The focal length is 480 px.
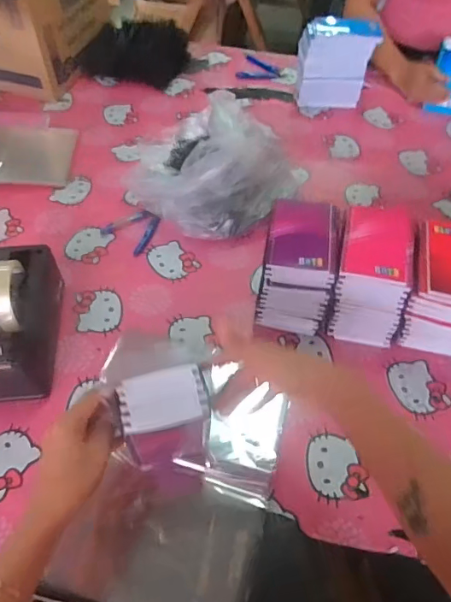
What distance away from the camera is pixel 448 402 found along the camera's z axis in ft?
2.154

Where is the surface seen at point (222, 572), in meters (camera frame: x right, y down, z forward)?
(-0.003, 0.301, 0.529)

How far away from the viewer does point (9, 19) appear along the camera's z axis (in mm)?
991

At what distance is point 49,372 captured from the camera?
65.5 cm

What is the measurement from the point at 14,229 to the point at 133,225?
0.695 ft

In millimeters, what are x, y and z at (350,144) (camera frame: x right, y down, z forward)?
(269, -338, 1027)

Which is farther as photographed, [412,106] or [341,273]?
[412,106]

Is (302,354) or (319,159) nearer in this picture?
(302,354)

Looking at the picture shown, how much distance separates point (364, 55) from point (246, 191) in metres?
0.461

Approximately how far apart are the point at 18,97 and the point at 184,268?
0.731 m

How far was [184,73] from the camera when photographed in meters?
1.177

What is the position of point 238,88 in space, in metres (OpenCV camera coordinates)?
(0.032, -0.512, 1.151)

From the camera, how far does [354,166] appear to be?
3.220ft

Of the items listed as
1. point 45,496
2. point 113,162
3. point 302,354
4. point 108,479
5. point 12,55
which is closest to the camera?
point 45,496

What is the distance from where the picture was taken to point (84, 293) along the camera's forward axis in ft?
2.491

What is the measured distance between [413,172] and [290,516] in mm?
737

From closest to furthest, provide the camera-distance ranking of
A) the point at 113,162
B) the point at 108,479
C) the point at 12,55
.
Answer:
1. the point at 108,479
2. the point at 113,162
3. the point at 12,55

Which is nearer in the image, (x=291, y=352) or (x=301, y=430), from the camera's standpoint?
(x=301, y=430)

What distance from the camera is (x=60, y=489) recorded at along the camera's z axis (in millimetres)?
430

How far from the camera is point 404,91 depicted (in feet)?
3.710

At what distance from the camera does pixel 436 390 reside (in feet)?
2.190

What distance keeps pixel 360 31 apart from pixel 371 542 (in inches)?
37.73

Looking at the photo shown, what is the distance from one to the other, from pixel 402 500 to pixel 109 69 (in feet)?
3.687
